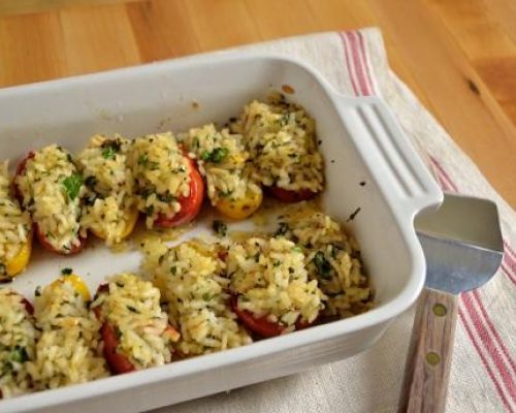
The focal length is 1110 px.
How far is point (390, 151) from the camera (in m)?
0.642
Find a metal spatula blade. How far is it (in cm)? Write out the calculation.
Location: (460, 244)
Edge pixels: (452, 293), (469, 196)
Size in the image = √((469 − 452)² + (293 − 196)²) = 98 px
Real size ≈ 5.8 cm
Distance = focal length × real size ÷ size in the image = 1110 × 5.8 ÷ 98 = 65.7 cm
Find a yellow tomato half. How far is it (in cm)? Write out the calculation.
Location: (20, 258)
Edge pixels: (9, 276), (31, 231)
Size in the image = √((31 − 9)² + (276 − 231)²) = 50 px
Real size ≈ 2.9 cm
Distance = focal length × real size ÷ size in the image = 1110 × 2.9 ÷ 50 = 64.4 cm
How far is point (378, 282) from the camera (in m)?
0.620
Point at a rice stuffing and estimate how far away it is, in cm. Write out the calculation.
Location: (195, 295)
Edge pixels: (159, 242), (222, 349)
Size in the image = √((222 − 159)² + (349 − 242)²) = 124 px
Real size ≈ 6.9 cm
Distance = focal length × real size ÷ size in the image = 1110 × 6.9 ÷ 124 = 61.8 cm
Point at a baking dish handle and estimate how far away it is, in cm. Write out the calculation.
Location: (389, 155)
Edge pixels: (345, 96), (424, 208)
Size in the image = √((424 − 345)² + (208 − 96)²) = 137 px
Real size ≈ 7.9 cm
Distance = focal length × real size ÷ size in the image = 1110 × 7.9 ÷ 137 = 64.0 cm
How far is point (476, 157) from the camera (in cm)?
77.1
